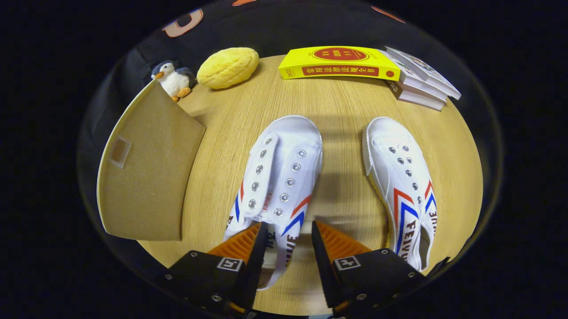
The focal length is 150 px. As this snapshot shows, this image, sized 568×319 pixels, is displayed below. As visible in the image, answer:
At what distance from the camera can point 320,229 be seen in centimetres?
12.6

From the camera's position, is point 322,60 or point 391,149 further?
point 322,60

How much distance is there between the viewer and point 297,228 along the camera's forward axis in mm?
118

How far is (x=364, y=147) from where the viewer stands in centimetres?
16.5

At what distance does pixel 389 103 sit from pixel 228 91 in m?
0.380

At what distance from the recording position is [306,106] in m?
0.240

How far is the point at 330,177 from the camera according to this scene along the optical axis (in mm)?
184

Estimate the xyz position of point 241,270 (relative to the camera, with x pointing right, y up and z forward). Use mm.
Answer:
(-27, -68, 57)

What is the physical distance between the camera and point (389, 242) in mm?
115

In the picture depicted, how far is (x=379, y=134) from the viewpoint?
150 millimetres

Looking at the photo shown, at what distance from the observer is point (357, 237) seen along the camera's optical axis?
0.146m

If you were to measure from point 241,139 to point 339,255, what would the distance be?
0.750 feet

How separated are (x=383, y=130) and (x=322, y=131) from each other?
0.301 feet

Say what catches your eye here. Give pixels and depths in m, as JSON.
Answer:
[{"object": "table", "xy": [337, 111], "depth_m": 0.225}]

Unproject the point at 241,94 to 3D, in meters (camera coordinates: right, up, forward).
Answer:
(-0.111, 0.192, 0.292)

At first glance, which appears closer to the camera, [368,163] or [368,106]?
[368,163]

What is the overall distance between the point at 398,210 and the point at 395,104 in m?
0.248

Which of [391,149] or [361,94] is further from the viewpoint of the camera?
[361,94]
